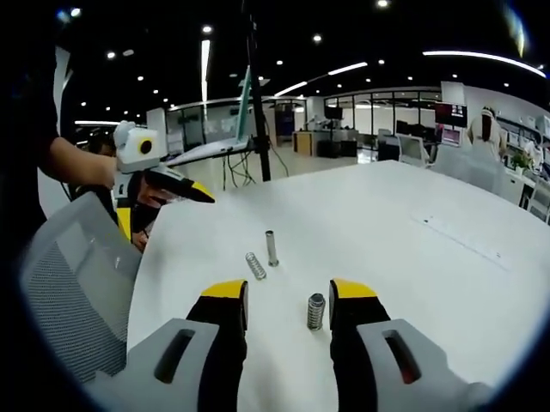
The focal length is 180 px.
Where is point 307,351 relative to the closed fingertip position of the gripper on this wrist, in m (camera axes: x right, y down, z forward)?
(0.021, 0.088, 0.011)

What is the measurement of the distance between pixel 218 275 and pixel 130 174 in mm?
199

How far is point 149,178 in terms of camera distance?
221 mm

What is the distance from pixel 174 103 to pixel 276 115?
345.8cm

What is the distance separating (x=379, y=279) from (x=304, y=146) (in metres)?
5.27

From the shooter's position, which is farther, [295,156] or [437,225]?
[295,156]

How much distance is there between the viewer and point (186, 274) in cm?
24.7

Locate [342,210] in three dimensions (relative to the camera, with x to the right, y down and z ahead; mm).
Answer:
(143, 20, 416)

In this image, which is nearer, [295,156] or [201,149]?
[201,149]

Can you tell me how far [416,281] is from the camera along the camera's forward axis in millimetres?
190

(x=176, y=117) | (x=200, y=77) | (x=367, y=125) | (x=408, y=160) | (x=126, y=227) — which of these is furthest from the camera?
(x=367, y=125)

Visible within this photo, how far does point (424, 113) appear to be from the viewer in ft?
12.46

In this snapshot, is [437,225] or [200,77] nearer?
[437,225]

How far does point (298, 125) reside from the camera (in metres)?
5.72

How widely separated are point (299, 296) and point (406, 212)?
13.63 inches

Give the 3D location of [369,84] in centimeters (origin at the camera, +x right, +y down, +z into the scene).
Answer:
(284.6, -382.5, 449.7)

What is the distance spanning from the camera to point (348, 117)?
5.55 meters

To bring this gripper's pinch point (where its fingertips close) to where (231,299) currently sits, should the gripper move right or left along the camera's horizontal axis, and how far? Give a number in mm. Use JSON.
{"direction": "left", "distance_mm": 29}

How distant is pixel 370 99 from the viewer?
15.734ft

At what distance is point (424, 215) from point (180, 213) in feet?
2.15

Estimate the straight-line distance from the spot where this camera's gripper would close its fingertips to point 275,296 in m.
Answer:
0.10

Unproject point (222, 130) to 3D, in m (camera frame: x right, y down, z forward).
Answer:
(-1.879, -2.250, 5.207)

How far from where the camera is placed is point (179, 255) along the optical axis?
292 mm

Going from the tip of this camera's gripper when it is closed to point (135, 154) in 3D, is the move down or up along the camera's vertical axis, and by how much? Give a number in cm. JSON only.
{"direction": "up", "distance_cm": 12.6}

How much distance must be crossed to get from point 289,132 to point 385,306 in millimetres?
6099

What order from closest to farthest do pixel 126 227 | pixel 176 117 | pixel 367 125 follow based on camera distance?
pixel 126 227 < pixel 176 117 < pixel 367 125

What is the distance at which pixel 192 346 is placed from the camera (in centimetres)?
4.5
